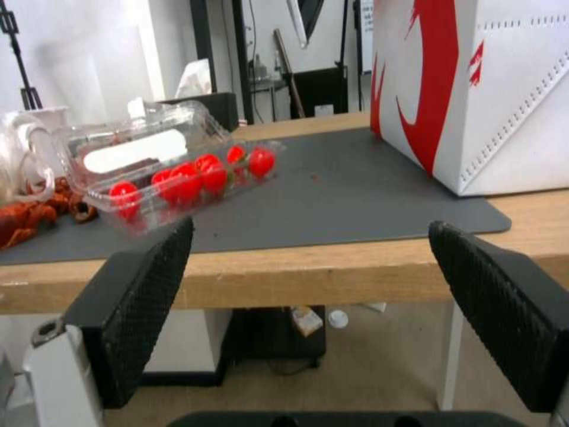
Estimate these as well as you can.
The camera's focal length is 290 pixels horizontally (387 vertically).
The spot at pixel 195,216 vs the spot at pixel 303,58, which is nearer the lens?
spot at pixel 195,216

The spot at pixel 417,213 vs the spot at pixel 208,123, which is nearer the lens?
spot at pixel 417,213

The spot at pixel 423,194 vs the spot at pixel 294,178, which is nearer the lens?
spot at pixel 423,194

Quick one: depth of the spot at pixel 101,76? Use cm. No need to be exact. Digits only.
81

distance the spot at pixel 417,213 and the spot at pixel 101,76
Use cm. No need to be exact. Digits only.
91

